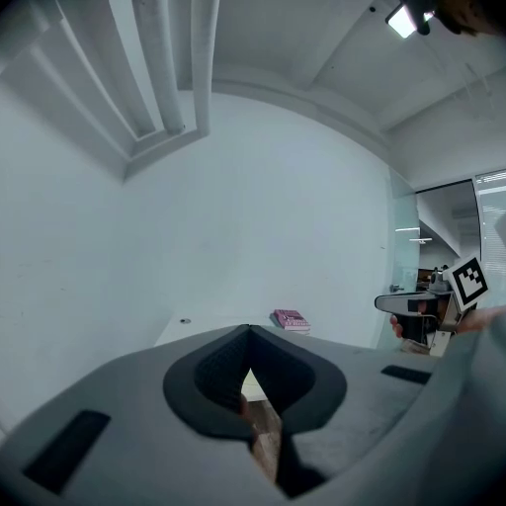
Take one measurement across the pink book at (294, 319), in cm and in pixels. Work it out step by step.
True span ≈ 20.2 cm
Edge pixels: (274, 318), (307, 321)
Span in pixels = sqrt((307 - 274)^2 + (321 - 318)^2) = 33 px
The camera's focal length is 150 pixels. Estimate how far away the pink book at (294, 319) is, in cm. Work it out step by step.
Depth = focal length * true span / span in pixels = 150 * 20.2 / 33 = 91.8 cm
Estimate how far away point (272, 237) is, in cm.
102.3
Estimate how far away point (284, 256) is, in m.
1.045
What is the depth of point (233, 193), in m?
0.958
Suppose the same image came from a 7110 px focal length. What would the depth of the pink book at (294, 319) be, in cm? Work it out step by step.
Depth = focal length * true span / span in pixels = 7110 * 20.2 / 33 = 4352.2 cm
